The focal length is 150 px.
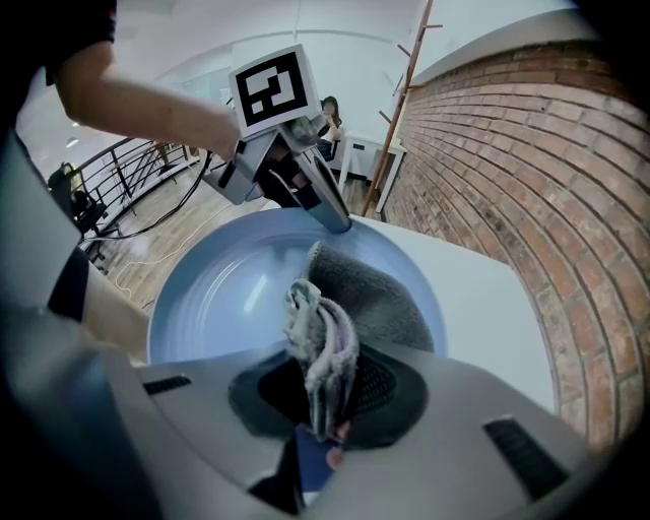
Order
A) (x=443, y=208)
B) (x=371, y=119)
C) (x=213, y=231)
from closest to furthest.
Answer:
(x=213, y=231), (x=443, y=208), (x=371, y=119)

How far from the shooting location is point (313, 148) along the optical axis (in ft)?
0.501

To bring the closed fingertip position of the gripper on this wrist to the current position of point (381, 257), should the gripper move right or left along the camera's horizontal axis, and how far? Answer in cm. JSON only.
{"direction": "right", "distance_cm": 6.9}

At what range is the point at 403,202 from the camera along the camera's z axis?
1.151 metres

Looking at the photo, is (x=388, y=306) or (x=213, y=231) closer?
(x=388, y=306)

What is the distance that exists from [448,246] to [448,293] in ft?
0.383

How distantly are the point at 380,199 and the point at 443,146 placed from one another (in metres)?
1.041

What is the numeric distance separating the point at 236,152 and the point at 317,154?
0.094 metres

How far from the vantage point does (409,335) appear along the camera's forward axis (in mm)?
103

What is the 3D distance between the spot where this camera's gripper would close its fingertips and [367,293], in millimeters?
44

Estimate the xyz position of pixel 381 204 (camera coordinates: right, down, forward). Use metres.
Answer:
(0.613, -0.639, 1.710)

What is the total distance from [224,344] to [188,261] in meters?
0.091

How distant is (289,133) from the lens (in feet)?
0.348

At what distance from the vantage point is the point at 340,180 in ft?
5.509

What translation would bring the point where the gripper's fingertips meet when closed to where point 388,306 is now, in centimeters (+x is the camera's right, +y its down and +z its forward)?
(5.1, -1.7, 0.2)

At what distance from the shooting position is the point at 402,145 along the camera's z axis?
4.325 ft

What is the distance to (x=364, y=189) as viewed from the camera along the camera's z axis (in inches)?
84.88

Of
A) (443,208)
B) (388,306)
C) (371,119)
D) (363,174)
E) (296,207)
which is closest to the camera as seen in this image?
(388,306)

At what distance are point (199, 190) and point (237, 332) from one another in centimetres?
246.6

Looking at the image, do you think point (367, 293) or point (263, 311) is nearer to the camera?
point (367, 293)

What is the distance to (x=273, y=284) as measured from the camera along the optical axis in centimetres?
16.3

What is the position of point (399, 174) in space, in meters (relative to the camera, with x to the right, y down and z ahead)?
(0.694, -0.837, 1.329)

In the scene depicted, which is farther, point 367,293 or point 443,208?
point 443,208

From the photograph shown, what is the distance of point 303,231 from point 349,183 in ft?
7.682

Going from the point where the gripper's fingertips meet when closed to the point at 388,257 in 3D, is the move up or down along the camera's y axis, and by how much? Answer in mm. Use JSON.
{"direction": "up", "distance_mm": 54}

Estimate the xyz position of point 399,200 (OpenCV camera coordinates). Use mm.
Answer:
(621, -514, 1243)

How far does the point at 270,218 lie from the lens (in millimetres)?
180
